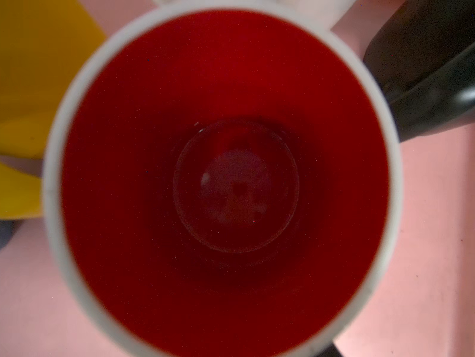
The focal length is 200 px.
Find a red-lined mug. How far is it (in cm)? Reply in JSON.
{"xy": [222, 171], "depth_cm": 12.4}
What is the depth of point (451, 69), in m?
0.065
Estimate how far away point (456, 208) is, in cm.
14.0
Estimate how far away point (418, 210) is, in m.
0.137
